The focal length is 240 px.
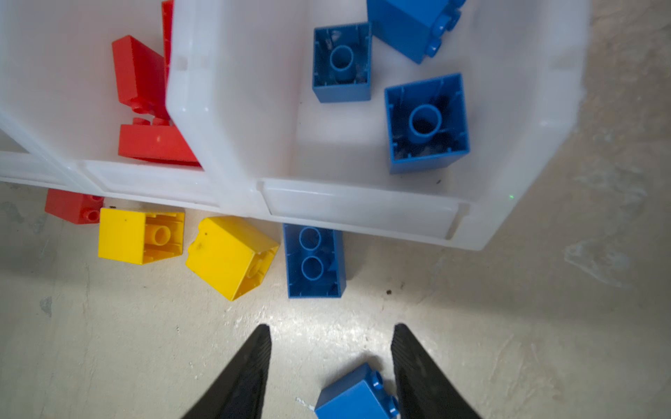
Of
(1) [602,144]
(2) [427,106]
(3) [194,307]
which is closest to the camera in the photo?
(2) [427,106]

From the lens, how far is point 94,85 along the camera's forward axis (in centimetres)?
14.7

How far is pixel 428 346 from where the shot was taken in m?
0.143

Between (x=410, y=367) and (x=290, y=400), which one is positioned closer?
(x=410, y=367)

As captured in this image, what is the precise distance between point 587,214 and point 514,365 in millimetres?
87

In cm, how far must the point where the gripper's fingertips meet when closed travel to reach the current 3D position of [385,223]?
5.3

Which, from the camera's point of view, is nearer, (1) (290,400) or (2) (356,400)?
(2) (356,400)

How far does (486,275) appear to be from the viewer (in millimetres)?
137

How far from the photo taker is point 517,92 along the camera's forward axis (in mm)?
73

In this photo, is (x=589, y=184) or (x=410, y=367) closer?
(x=410, y=367)

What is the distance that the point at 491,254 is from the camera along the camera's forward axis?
0.136 m

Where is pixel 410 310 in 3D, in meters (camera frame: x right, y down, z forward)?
(0.049, 0.059, 0.146)

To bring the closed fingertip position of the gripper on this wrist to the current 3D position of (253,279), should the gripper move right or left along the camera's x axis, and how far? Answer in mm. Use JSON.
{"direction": "left", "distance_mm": 52}

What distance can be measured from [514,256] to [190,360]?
23.4cm

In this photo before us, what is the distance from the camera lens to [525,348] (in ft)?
0.433

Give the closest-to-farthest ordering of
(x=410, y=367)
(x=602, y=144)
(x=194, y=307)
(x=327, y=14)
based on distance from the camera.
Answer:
(x=410, y=367) → (x=602, y=144) → (x=327, y=14) → (x=194, y=307)

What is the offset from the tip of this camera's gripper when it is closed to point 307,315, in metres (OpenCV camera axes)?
(-0.017, 0.018, 0.065)

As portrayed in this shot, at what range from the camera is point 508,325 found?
134mm

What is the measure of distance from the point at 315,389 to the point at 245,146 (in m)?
0.152

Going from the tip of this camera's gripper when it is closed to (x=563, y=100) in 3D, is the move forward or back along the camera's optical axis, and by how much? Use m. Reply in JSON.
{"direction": "back", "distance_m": 0.032}

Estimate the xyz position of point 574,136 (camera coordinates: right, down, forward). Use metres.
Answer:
(0.131, -0.036, 0.127)

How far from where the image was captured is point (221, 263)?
139 millimetres

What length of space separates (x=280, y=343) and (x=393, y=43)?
0.641 ft

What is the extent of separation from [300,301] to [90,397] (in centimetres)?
21.4

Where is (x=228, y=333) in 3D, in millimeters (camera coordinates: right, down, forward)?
(-76, 87, 174)

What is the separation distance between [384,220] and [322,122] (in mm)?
79

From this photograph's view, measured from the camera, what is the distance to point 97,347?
0.203 m
